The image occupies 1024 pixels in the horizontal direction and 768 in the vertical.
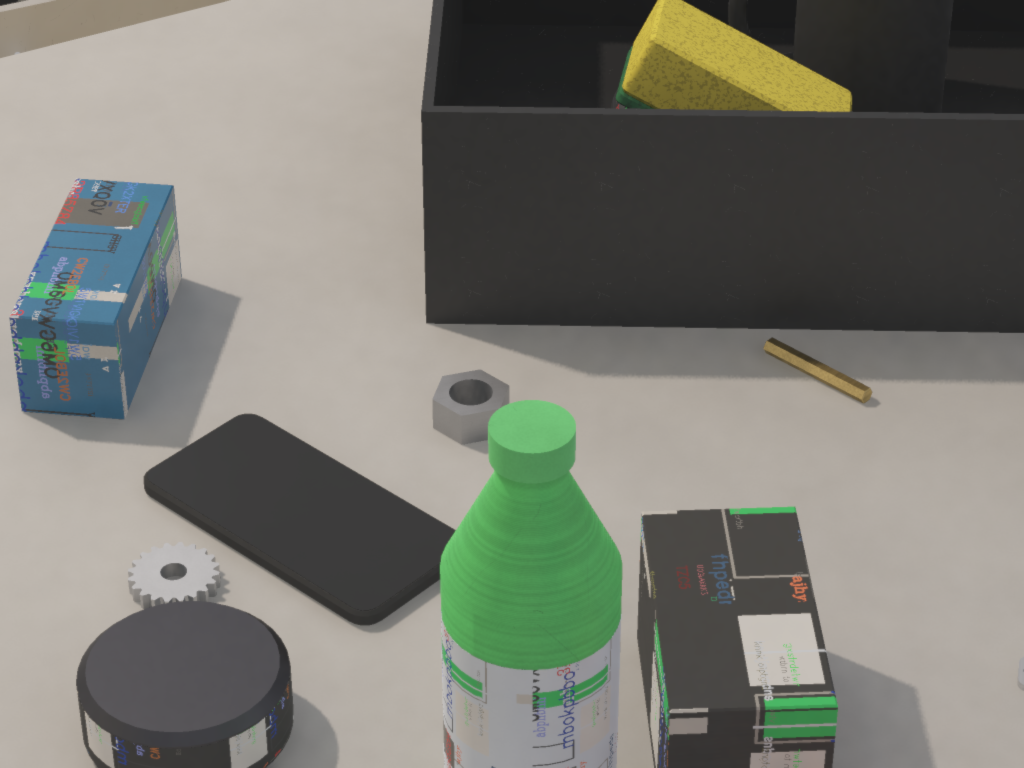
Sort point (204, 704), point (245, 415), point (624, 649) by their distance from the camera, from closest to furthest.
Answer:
point (204, 704)
point (624, 649)
point (245, 415)

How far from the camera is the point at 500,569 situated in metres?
0.938

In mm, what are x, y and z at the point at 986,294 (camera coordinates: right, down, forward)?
(229, -43, 1312)

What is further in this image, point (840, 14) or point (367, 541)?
point (840, 14)

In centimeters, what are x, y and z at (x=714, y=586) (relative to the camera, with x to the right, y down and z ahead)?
(7.9, 7.9, 106.7)

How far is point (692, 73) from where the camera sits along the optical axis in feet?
4.354

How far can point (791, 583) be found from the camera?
1.069 meters

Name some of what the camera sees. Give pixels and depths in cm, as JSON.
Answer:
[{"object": "nut", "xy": [467, 405], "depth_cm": 125.0}]

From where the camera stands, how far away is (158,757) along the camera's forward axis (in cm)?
105.4

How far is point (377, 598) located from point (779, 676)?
20.5cm

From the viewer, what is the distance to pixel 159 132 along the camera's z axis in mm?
1476

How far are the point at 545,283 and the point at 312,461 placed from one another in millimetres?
160

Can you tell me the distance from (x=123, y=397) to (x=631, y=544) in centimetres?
25.0

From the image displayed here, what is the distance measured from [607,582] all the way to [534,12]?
2.206ft

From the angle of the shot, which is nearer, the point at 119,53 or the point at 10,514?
the point at 10,514

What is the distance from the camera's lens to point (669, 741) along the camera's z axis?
1019mm

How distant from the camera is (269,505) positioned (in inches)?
47.45

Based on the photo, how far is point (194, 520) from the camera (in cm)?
120.3
